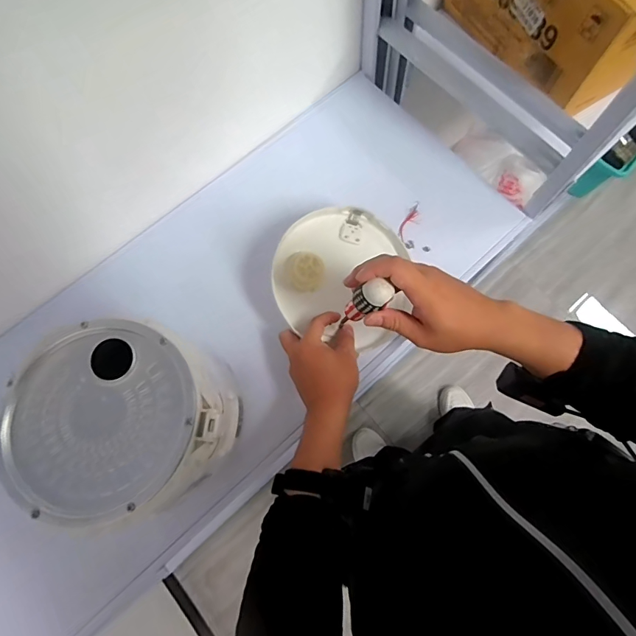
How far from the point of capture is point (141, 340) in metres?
0.441

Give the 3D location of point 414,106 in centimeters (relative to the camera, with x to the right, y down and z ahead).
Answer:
(34.3, -74.8, 140.2)

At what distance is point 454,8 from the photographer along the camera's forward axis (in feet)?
2.376

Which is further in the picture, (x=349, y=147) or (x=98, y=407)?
(x=349, y=147)

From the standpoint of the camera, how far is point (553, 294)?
2009mm

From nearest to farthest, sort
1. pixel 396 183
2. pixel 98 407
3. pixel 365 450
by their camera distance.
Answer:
1. pixel 98 407
2. pixel 396 183
3. pixel 365 450

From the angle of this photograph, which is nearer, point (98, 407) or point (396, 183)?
point (98, 407)

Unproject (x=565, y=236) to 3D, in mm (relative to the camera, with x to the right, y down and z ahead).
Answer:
(1169, -387, 1864)

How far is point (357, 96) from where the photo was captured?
2.490ft

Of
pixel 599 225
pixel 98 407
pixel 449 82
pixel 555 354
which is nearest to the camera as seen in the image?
pixel 555 354

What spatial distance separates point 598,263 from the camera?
73.80 inches

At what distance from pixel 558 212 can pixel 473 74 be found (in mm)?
1498

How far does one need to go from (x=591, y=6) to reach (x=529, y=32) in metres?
0.112

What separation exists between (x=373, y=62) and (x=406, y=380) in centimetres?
116.4

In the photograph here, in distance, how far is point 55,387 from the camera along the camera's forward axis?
439 millimetres

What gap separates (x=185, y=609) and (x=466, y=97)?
67.07 inches

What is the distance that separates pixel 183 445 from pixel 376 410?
128.2 cm

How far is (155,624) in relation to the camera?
138.9 cm

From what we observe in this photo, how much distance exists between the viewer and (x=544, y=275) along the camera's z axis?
194.6 centimetres

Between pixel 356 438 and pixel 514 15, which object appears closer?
pixel 514 15

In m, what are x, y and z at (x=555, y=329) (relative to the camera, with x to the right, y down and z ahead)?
(0.234, 0.010, 0.395)

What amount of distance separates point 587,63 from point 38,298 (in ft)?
3.328

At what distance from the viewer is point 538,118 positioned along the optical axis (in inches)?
22.96
